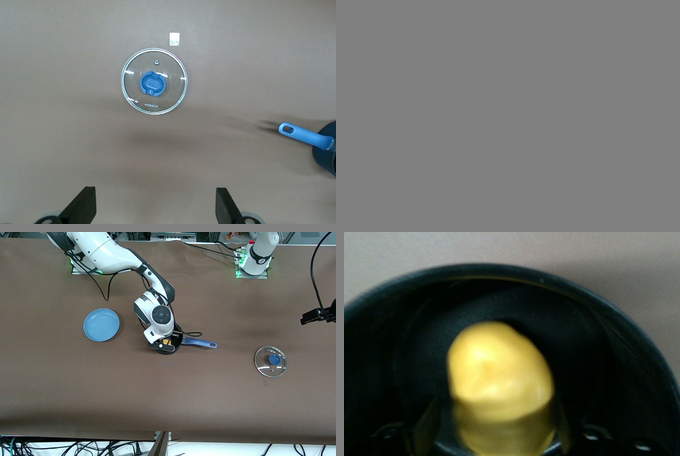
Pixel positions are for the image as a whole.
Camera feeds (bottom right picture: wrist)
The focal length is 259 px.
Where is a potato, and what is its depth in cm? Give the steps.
Pixel: (500, 384)
Edge pixels: (453, 402), (554, 390)
Apparent size = sqrt((554 - 453)**2 + (402 - 390)**2) = 102 px
Real size ~ 5.8 cm
Distance from the camera = focal length * real size / apparent size = 259 * 5.8 / 102 = 14.7 cm
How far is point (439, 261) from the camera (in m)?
0.172
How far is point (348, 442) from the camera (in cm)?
10.4
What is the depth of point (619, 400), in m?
0.171
